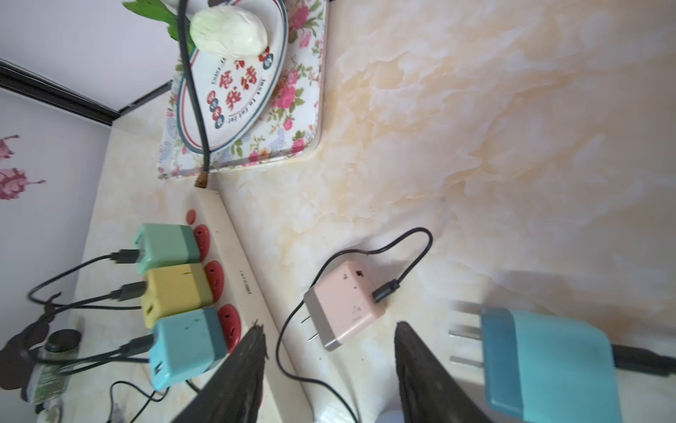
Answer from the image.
Looking at this photo, what's the depth of the teal adapter at (548, 365)?
A: 5.6 cm
B: 10.7 cm
B: 10.7 cm
What's the distance from my viewpoint to the loose pink adapter at (344, 303)?
A: 7.8 cm
B: 3.7 cm
C: 33.7 cm
D: 16.2 cm
D: 16.2 cm
How long would a straight line from the teal adapter at (548, 365) to the loose pink adapter at (344, 303) be?
A: 10.5 cm
B: 4.8 cm
A: 10.5 cm
What's the range from the camera to pixel (421, 191)?
A: 35.2 cm
B: 17.2 cm
B: 17.2 cm
So how far is pixel (546, 106) from pixel (299, 331)?
A: 23.0 cm
B: 12.3 cm
A: 23.0 cm
Order pixel (64, 245) and pixel (467, 372) by distance to the camera: which is closest?
A: pixel (467, 372)
B: pixel (64, 245)
A: pixel (467, 372)
Pixel (64, 245) to pixel (421, 191), how far?
A: 76.8 cm
B: 273.8 cm
C: 40.7 cm
D: 145.1 cm
A: 76.8 cm
